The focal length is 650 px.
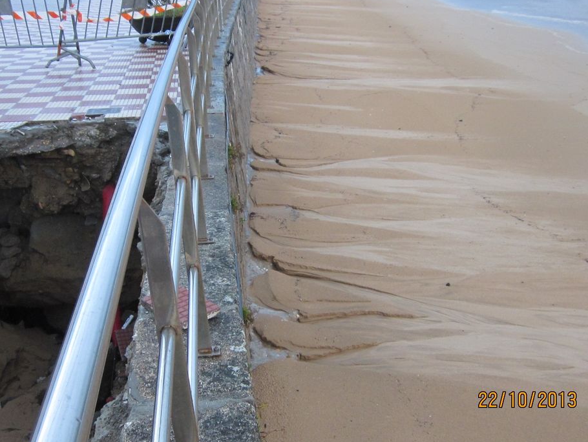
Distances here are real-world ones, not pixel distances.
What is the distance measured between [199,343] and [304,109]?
20.8 feet

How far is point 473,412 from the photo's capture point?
3.18 meters

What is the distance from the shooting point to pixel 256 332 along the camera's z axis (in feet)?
12.3

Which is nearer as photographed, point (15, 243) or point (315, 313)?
point (315, 313)

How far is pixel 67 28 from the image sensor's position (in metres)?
9.96

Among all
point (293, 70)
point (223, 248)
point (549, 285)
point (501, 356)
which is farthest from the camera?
point (293, 70)

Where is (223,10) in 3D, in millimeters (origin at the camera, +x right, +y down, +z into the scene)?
(-895, -2656, 8234)

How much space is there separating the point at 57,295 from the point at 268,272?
9.21 feet

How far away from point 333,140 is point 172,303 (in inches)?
236

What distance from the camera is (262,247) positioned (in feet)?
15.8

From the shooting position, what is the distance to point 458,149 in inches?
280

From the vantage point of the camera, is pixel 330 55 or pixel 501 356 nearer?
pixel 501 356

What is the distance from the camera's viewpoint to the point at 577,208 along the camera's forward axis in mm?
5703

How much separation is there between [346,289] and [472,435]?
59.9 inches

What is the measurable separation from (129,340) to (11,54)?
208 inches

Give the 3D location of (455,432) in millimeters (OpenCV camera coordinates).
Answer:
(750, 980, 3028)

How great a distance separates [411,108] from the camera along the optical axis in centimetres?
844

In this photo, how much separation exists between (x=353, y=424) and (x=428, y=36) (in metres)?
11.5

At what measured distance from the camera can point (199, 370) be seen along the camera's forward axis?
221 centimetres

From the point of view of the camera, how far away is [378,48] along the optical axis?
12.0m

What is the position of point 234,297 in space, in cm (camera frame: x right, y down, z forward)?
(-24, 31, 261)

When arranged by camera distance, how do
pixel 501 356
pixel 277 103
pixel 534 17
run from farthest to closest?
pixel 534 17
pixel 277 103
pixel 501 356

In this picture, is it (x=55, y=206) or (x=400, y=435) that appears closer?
(x=400, y=435)
